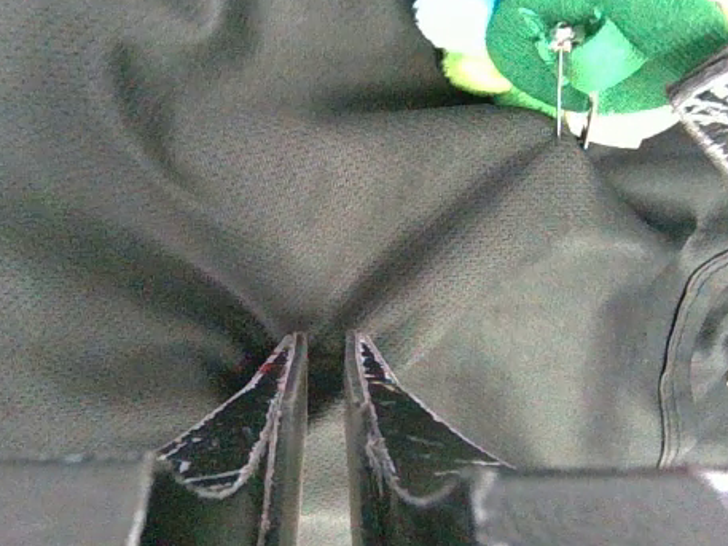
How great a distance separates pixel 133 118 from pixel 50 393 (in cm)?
5.8

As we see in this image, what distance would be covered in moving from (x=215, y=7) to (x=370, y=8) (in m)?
0.031

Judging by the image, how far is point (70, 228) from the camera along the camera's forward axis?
4.47 inches

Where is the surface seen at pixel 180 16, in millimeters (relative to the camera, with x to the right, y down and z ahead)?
(-32, -45, 108)

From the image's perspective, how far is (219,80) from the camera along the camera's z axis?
116 millimetres

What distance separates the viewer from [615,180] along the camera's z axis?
0.173m

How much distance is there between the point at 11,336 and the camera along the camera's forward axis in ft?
0.381

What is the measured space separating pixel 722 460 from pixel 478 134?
19.7 cm

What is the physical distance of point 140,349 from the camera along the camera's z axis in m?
0.128

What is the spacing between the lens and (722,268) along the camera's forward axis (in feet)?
0.681

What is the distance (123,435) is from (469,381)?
0.092 meters

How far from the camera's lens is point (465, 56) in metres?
0.127

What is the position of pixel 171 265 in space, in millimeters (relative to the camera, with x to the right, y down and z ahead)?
(-39, -2, 125)

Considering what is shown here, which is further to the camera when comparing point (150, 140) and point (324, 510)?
point (324, 510)

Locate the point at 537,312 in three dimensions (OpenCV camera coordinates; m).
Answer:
(0.049, 0.011, 0.179)

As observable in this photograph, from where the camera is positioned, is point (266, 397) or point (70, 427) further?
point (70, 427)

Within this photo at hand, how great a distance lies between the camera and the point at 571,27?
11.2 cm

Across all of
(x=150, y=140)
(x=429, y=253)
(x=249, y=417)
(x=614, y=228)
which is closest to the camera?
(x=249, y=417)

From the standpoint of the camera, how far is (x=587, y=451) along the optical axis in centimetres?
21.1

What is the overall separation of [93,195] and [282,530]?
6.9 cm

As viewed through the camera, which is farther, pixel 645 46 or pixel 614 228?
pixel 614 228

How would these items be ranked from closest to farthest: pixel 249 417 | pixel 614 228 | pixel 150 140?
pixel 249 417 → pixel 150 140 → pixel 614 228

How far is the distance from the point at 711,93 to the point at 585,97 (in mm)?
25
